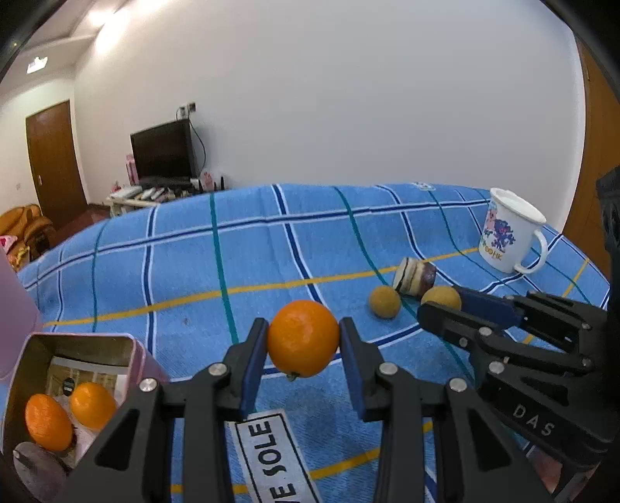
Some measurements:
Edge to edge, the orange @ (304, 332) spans 0.033 metres.
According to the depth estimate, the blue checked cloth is 0.202 metres from the camera.
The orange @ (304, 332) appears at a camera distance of 0.103 metres.
